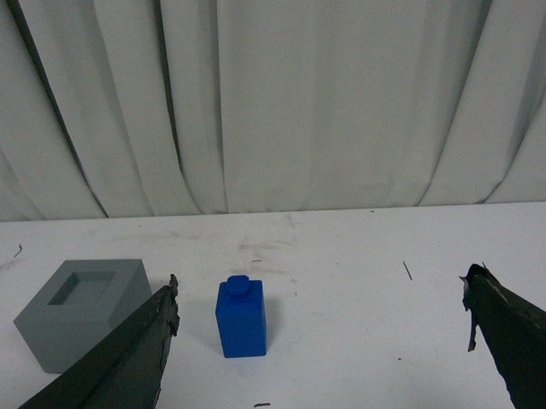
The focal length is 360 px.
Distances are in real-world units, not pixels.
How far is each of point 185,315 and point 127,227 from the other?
0.249m

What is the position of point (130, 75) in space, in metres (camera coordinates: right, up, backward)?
(-0.188, 0.170, -0.472)

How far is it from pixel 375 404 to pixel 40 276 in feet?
1.568

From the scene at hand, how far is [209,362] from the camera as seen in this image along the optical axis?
0.381 metres

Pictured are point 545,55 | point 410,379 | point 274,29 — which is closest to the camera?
point 410,379

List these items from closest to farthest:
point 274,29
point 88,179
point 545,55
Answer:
point 274,29, point 545,55, point 88,179

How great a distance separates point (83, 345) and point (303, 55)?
42.3 cm

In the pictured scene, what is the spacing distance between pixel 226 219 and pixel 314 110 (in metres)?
0.245

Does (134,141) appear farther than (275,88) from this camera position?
Yes

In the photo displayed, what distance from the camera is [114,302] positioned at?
35.1cm

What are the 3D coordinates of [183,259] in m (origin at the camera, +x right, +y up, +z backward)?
(-0.135, -0.084, -0.538)

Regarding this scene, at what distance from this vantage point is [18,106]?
19.85 inches

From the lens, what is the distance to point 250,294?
0.356m

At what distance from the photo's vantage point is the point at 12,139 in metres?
0.532

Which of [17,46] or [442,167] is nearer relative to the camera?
[17,46]

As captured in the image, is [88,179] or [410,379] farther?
[88,179]

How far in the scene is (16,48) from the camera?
468 mm

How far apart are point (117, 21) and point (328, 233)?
41.7cm

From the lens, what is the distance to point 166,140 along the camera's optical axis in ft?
1.741

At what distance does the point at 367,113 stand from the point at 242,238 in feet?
0.896

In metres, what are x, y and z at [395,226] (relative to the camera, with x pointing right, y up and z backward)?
(0.206, -0.038, -0.594)

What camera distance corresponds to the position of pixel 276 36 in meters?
0.457

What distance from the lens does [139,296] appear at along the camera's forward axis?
402 millimetres
